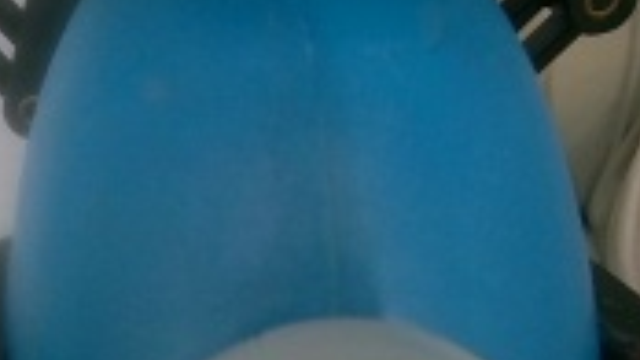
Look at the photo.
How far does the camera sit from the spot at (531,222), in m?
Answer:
0.083 m
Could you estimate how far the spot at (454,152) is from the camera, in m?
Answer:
0.078 m
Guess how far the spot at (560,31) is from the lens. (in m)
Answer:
0.129 m
